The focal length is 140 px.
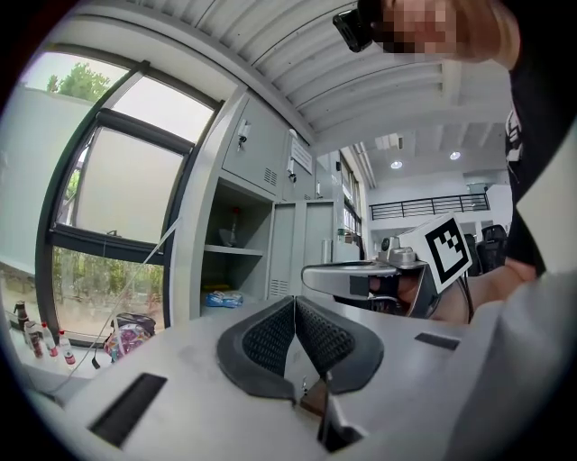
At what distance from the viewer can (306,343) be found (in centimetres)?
8.4

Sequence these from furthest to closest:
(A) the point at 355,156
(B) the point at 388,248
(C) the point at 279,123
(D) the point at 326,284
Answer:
1. (A) the point at 355,156
2. (C) the point at 279,123
3. (B) the point at 388,248
4. (D) the point at 326,284

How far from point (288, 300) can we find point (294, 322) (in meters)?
0.02

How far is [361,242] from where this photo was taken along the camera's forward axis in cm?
262.4

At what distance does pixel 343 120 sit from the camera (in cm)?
145.6

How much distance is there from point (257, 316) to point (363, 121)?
2.10m

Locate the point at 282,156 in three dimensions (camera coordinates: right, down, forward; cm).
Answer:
(-3.6, -36.3, 62.1)

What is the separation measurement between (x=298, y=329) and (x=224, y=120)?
777 mm

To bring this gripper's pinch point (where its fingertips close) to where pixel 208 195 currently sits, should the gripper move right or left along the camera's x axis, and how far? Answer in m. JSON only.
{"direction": "left", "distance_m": 0.242}

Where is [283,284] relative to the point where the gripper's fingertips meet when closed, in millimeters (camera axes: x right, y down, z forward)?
(-32, 150, 377)

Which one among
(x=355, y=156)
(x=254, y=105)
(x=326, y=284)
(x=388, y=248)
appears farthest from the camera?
(x=355, y=156)

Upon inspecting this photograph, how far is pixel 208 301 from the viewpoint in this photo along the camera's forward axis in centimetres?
39.0

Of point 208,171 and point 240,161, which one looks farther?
point 240,161

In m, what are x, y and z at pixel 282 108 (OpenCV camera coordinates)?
(-0.082, -1.362, 1.226)

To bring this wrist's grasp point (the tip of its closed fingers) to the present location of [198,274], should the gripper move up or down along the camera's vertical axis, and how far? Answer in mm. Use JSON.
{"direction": "down", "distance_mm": 67}

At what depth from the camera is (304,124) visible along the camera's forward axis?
4.947 feet

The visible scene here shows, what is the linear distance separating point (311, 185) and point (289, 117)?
1.19m

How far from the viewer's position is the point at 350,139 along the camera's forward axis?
4.879 feet

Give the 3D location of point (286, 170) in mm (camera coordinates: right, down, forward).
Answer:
(-18, -291, 636)

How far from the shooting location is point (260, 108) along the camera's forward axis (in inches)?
20.15

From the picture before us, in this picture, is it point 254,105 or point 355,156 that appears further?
point 355,156

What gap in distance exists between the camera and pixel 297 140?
0.73 metres

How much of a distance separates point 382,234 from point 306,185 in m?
6.57

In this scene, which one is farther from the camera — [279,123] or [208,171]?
[279,123]

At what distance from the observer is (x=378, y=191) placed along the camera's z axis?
5.84m

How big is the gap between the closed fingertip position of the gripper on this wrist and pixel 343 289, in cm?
5.0

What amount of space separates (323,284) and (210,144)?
722 mm
